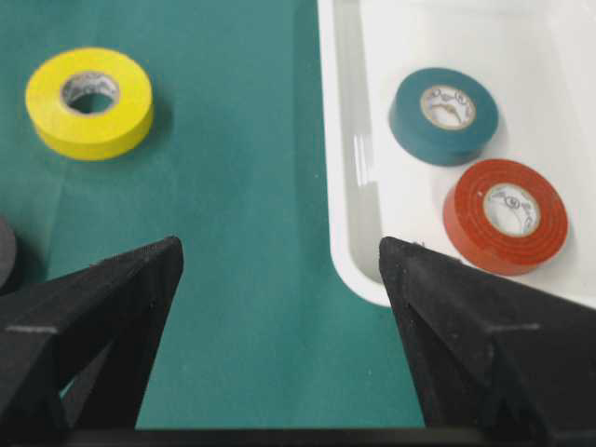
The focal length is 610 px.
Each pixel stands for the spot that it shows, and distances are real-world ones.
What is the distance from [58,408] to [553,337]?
0.074 metres

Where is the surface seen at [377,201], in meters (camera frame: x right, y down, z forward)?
(0.052, -0.020, 0.382)

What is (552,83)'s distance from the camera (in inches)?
17.84

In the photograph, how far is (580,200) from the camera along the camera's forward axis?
0.406 m

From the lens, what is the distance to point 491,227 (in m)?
0.362

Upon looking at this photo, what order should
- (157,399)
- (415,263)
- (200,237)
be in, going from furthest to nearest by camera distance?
1. (200,237)
2. (157,399)
3. (415,263)

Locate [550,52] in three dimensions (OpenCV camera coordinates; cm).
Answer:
(19.8, -14.0, 46.8)

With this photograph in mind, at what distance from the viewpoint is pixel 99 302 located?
0.342ft

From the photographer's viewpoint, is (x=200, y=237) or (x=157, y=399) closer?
(x=157, y=399)

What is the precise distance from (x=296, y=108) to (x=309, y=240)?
9.9cm

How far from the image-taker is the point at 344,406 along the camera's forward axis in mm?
320

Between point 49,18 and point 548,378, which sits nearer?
point 548,378

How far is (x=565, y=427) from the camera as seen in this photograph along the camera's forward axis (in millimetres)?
78

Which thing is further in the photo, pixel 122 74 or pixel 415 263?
pixel 122 74

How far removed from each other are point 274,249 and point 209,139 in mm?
86

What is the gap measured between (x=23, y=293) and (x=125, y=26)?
35.4 centimetres

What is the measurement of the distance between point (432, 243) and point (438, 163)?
5.8 cm

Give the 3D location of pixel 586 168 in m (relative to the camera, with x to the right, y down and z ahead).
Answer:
(0.203, -0.045, 0.420)

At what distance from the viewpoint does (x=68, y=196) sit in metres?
0.353

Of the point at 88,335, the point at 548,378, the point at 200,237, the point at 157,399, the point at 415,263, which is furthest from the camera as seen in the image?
the point at 200,237

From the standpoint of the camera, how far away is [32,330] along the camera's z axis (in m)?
0.089

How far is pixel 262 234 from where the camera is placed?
360 mm

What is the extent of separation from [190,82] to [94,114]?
0.066 meters
